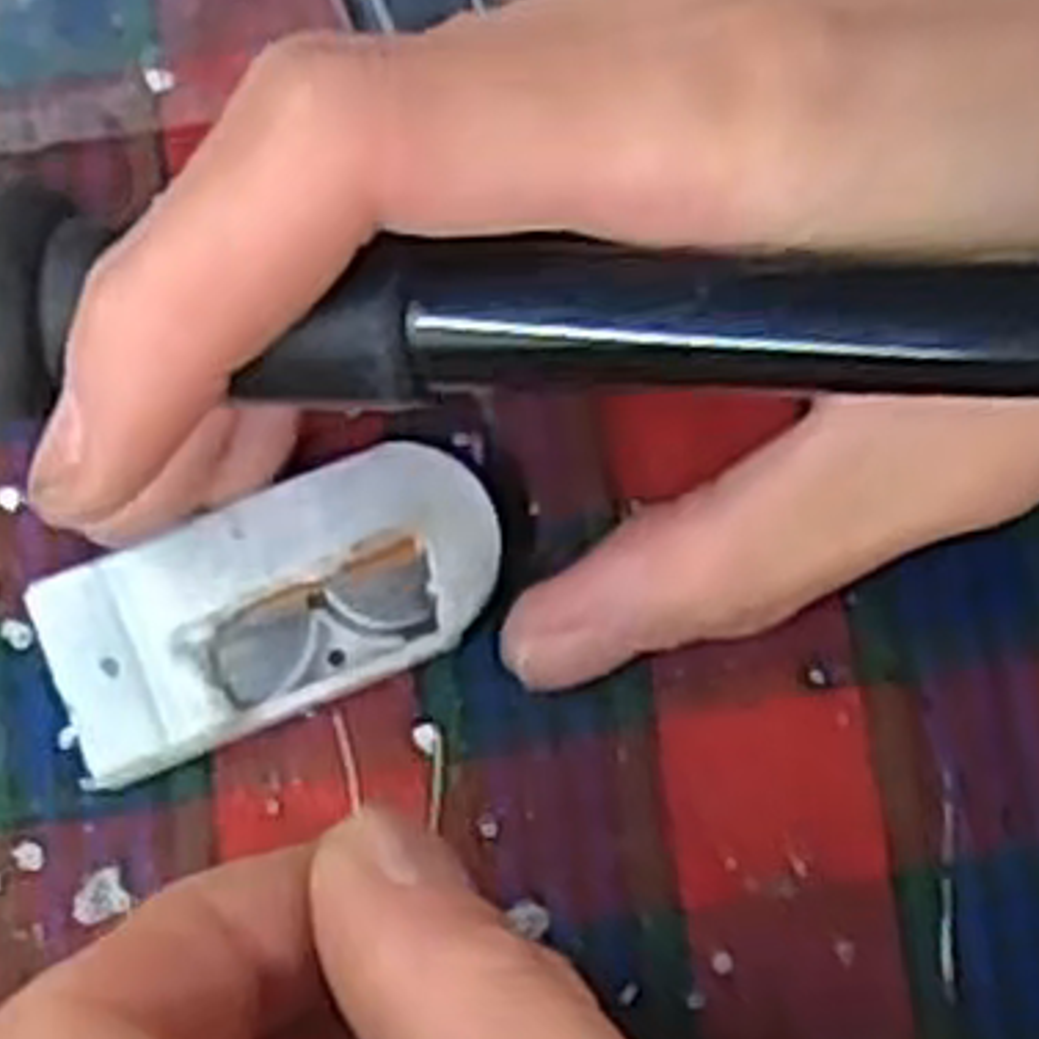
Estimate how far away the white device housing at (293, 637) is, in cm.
21.6
